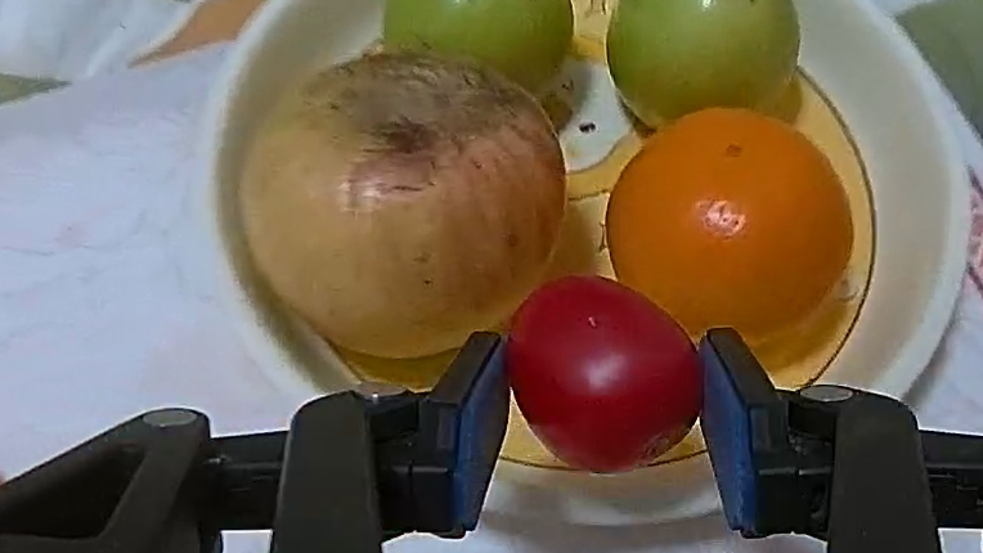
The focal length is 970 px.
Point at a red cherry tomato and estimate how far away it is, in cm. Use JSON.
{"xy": [606, 377], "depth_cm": 13.7}
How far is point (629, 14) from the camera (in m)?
0.254
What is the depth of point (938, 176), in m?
0.244
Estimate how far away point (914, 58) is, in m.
0.265
